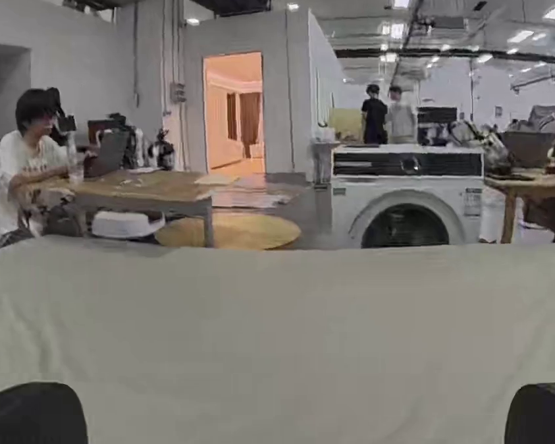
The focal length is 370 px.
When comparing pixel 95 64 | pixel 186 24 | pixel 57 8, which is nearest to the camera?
pixel 57 8

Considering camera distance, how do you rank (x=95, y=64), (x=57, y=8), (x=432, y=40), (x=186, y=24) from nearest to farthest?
1. (x=57, y=8)
2. (x=95, y=64)
3. (x=186, y=24)
4. (x=432, y=40)

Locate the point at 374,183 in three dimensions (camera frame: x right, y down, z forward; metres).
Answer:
(0.360, -0.141, 1.347)

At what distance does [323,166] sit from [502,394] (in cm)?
606.7

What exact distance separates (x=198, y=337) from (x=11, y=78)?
17.755 ft

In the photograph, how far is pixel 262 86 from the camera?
6150 mm

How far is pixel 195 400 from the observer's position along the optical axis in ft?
1.544

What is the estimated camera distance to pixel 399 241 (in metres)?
1.419

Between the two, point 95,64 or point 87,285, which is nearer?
point 87,285

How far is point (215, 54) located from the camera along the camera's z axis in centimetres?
612.6

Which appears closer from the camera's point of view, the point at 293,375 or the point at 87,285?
the point at 293,375

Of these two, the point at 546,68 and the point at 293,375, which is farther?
the point at 546,68

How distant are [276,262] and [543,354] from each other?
2.351 feet

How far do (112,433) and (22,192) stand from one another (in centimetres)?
154.8

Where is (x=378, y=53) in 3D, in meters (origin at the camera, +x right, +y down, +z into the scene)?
(2.191, -3.678, 7.458)

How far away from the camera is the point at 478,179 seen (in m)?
1.252

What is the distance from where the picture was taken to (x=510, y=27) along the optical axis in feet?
21.316

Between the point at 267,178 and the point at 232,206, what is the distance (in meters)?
2.027

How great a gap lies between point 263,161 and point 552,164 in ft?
17.865

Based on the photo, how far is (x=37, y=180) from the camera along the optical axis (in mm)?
1504

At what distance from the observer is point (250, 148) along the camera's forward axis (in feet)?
22.149

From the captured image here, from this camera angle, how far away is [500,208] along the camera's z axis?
1348 millimetres

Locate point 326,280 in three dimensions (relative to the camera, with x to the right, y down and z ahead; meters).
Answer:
(0.116, 0.140, 0.884)
